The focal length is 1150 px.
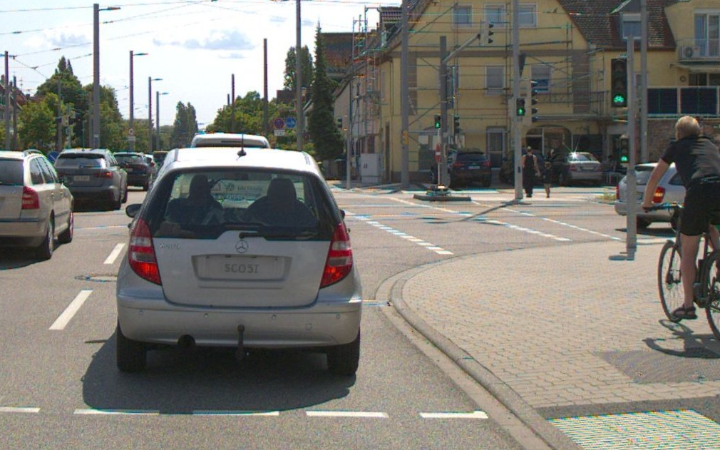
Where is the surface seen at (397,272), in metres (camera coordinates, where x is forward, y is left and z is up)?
(16.17, -0.51, -0.61)

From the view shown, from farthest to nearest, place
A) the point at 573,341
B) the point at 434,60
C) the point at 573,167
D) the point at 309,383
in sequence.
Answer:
the point at 434,60 → the point at 573,167 → the point at 573,341 → the point at 309,383

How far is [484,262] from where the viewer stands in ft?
56.6

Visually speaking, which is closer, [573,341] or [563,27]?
[573,341]

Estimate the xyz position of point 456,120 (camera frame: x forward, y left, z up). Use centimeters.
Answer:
(5769, -476, 492)

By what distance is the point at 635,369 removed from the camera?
8.57m

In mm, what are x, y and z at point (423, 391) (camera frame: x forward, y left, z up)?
(7921, -421, -1062)

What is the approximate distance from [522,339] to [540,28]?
49.7 meters

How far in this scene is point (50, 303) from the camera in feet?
37.9

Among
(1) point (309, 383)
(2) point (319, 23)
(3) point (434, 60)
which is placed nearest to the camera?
(1) point (309, 383)

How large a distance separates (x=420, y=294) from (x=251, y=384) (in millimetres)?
5530

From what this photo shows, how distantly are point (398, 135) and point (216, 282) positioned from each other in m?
50.1

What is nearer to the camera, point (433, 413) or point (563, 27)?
point (433, 413)

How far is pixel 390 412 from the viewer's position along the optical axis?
7.35 metres

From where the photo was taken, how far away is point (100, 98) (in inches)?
2291

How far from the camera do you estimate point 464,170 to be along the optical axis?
5154cm

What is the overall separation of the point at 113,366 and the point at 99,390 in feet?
2.42

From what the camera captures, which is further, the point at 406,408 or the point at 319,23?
the point at 319,23

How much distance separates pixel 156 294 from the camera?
7.50 metres

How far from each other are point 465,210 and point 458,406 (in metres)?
23.1

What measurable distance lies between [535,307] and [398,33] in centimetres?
5025

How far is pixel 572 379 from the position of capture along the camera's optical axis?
8.21 m

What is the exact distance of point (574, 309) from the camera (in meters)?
11.8
